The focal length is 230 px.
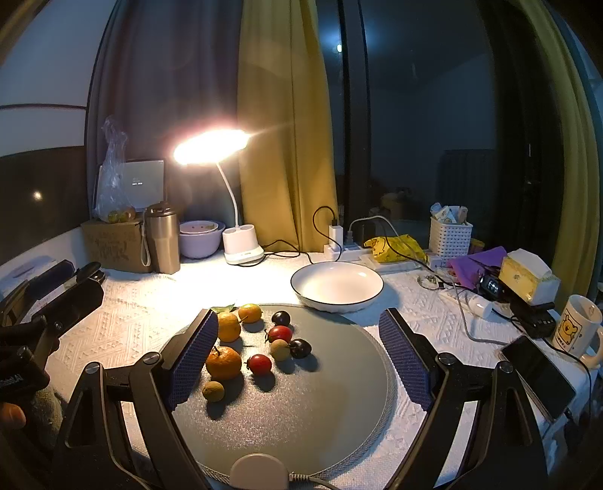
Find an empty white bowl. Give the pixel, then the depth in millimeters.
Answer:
(336, 287), 458 millimeters

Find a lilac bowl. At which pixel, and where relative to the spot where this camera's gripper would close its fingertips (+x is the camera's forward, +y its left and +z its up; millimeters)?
(200,238), offset (426, 252, 58)

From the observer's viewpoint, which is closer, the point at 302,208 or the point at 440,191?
the point at 302,208

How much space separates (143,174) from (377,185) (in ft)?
2.35

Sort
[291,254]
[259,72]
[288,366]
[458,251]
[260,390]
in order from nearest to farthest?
[260,390], [288,366], [259,72], [458,251], [291,254]

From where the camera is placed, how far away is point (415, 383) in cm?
6.7

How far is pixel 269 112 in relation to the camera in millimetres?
493

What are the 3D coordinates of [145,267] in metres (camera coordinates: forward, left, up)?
(0.479, 0.376, -0.051)

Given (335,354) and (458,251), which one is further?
(458,251)

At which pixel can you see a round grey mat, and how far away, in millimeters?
[339, 396], 217 millimeters

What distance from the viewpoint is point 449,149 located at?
63.2cm

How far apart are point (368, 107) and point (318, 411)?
71.3cm

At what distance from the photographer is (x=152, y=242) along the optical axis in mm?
466

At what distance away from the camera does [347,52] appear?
1.664ft

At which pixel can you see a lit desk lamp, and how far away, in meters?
(211,145), 0.431 meters

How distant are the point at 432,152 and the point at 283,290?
2.112 ft

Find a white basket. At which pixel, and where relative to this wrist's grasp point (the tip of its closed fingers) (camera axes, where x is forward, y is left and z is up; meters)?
(450, 236), offset (0.361, -0.379, 0.062)

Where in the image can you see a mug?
[577,330]

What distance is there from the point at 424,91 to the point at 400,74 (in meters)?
0.10

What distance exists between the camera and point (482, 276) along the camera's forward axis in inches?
14.56

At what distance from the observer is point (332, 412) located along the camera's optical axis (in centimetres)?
19.6

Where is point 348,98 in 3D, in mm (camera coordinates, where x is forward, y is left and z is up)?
(563, -145, 427)

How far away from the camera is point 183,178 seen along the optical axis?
63.0 centimetres
